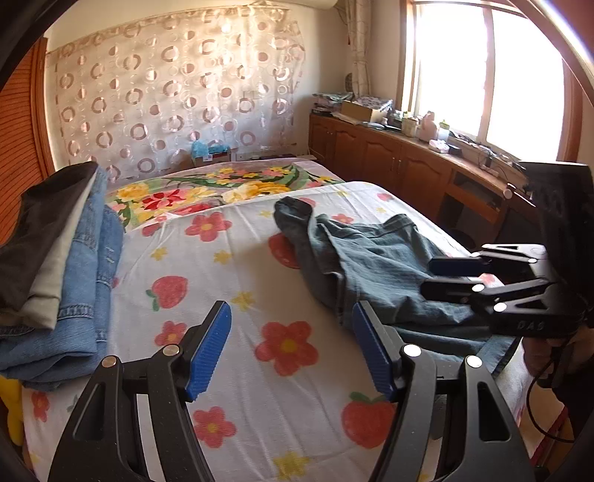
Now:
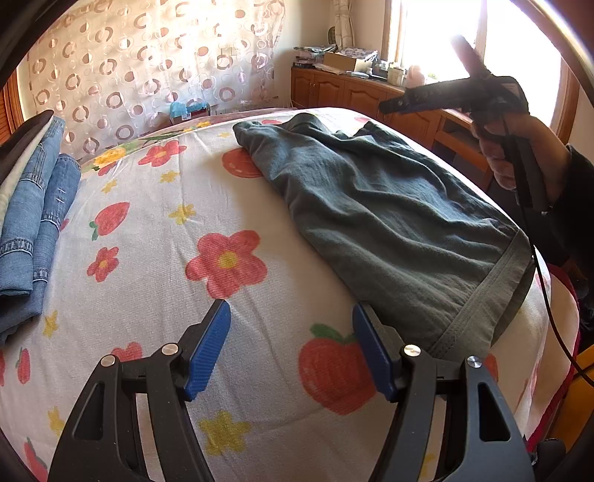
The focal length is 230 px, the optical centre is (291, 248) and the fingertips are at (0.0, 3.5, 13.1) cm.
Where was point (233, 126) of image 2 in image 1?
[274, 205]
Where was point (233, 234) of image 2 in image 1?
[290, 323]
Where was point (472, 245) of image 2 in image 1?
[470, 329]
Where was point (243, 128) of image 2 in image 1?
[284, 212]
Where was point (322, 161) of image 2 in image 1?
[358, 259]
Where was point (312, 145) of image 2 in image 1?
[347, 238]
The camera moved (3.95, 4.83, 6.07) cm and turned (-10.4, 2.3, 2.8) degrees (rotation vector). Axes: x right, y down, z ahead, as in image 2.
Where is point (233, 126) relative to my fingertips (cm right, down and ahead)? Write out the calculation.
Same point in image 1: (274, 205)
Lens distortion: too large to triangulate
Depth: about 27.6 cm
Right of the camera: about -8.0 cm
Down from the camera: about -16.8 cm
Offset = (right, down, depth) - fingertips = (-8.0, -16.8, 27.6) - (0.0, 3.5, 13.1) = (-8.0, -20.3, 14.5) cm
If I closed now, would that point be between the fingertips? no
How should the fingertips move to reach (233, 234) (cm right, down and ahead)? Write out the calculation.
Same point in image 1: (290, 323)
Lens distortion: small
With the camera's turn undone = (290, 323) rotated by (10.4, -2.3, -2.8) degrees = (283, 279)
Shift in x = 283 - 233 = 50 px
Pixels from centre = 283 - 291 = -8 px
Depth = (focal length * move right - pixels from centre * move ahead) / shift = (230 * 3.95 - (-8) * 6.07) / 50 = (908.5 - (-48.56)) / 50 = 957.06 / 50 = 19.1 cm
Right of the camera: about -5.0 cm
Down from the camera: about -1.2 cm
Offset = (right, down, depth) - fingertips = (-5.0, -1.2, 19.1) - (0.0, 3.5, 13.1) = (-5.0, -4.7, 6.0) cm
If I closed now, would that point be between the fingertips? no
